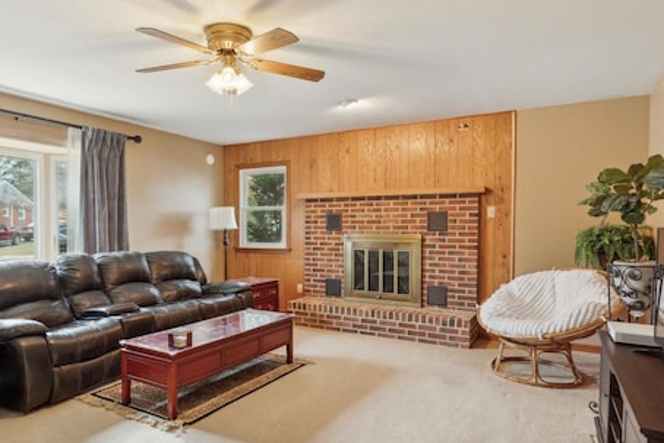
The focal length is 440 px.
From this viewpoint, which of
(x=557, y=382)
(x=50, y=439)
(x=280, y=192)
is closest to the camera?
(x=50, y=439)

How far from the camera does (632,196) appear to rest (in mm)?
2969

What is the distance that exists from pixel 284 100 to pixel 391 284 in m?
2.46

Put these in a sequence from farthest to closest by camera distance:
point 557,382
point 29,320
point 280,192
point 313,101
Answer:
point 280,192
point 313,101
point 557,382
point 29,320

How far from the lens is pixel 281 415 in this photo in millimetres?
2786

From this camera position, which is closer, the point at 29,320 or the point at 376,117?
the point at 29,320

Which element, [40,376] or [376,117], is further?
[376,117]

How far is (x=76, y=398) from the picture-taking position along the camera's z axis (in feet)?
9.78

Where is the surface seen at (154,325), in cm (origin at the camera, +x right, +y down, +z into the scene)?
(-151, 88, 366)

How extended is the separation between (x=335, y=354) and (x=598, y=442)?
7.05 feet

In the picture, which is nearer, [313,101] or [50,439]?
[50,439]

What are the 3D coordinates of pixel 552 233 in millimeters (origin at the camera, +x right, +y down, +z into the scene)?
(2187, 114, 4595)

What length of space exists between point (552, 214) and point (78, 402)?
4458mm

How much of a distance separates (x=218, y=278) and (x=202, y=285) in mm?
1492

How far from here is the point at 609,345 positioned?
2397mm

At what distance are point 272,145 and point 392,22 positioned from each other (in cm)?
379

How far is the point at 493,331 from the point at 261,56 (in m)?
2.79

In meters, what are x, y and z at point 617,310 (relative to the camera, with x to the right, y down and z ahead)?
(2.09, 0.65, 3.41)

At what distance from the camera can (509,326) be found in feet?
11.8

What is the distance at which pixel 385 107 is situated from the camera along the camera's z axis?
4.55 meters

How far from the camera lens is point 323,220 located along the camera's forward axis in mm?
5736

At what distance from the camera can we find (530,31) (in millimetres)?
2772

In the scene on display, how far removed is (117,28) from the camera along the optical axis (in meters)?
2.56
